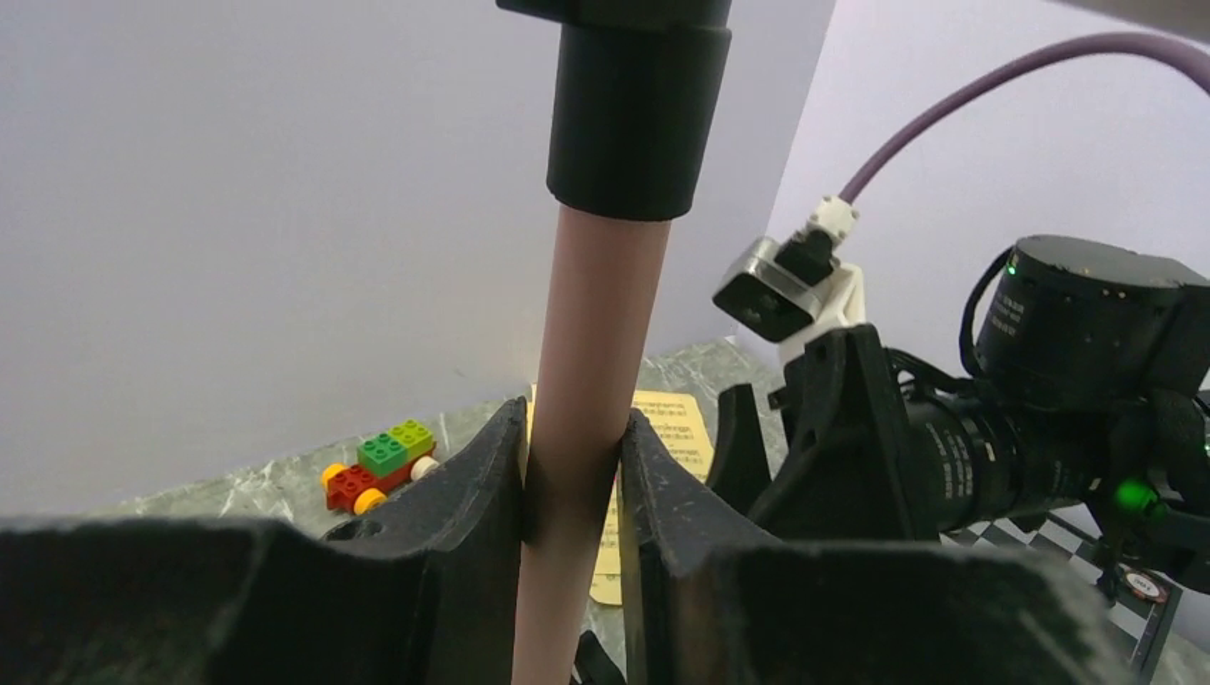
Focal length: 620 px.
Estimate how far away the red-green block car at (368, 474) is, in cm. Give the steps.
Actual span ~ 10.9 cm
Edges: (326, 503), (430, 433)
Apparent span = sqrt((430 - 326)**2 + (503 - 433)**2) = 125 px
Depth = focal length * actual span / apparent span = 620 * 10.9 / 125 = 54.1 cm
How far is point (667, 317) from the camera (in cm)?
87.9
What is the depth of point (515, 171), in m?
0.618
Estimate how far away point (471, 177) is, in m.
0.589
